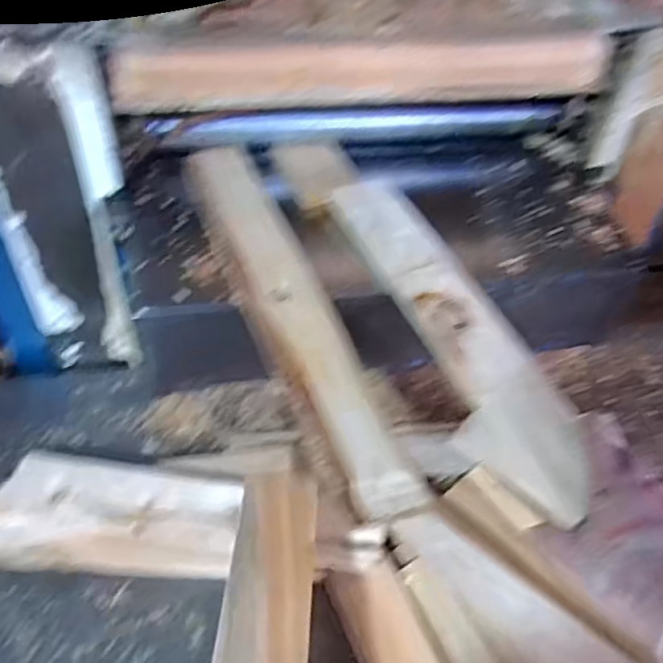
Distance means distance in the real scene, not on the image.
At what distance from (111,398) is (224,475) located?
0.219 meters

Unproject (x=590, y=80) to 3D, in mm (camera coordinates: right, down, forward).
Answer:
(287, -279, 711)

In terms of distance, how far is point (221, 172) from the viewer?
2.351 ft

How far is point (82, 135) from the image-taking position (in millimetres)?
629

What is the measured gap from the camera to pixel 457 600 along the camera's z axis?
64.5 cm

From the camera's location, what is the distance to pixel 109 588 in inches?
26.53

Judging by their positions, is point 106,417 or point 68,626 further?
point 106,417

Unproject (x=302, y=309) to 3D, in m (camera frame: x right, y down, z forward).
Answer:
(-0.026, -0.020, 0.573)

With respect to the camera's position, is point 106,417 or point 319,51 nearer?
point 319,51

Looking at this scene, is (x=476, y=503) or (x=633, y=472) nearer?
(x=633, y=472)

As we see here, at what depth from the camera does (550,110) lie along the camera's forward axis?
0.770m

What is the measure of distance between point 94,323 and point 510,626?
58.9cm

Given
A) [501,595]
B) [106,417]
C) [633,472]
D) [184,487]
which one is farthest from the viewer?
[106,417]

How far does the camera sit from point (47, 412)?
0.813 meters

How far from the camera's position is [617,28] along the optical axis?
681 millimetres

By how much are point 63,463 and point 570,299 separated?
580 millimetres

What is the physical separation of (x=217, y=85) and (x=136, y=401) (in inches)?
16.25

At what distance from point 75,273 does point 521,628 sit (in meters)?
0.614

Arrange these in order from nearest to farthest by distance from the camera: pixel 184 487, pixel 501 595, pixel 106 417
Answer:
1. pixel 501 595
2. pixel 184 487
3. pixel 106 417

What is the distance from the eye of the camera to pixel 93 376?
33.97 inches

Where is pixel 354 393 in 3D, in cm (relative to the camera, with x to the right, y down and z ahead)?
(1.9, 5.1, 52.8)

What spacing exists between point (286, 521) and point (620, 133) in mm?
576

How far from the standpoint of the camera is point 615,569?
42.5cm
